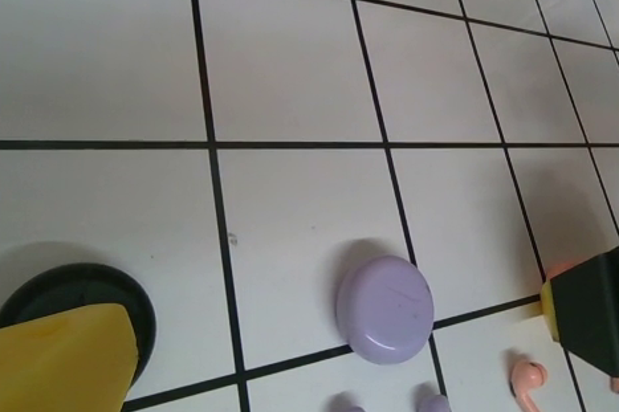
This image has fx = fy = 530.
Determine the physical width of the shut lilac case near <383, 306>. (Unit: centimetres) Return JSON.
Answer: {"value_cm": 4.8}
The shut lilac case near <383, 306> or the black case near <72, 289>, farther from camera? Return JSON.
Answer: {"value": "shut lilac case"}
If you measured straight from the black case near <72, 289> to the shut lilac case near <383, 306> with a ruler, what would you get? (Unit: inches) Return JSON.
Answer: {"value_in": 4.9}
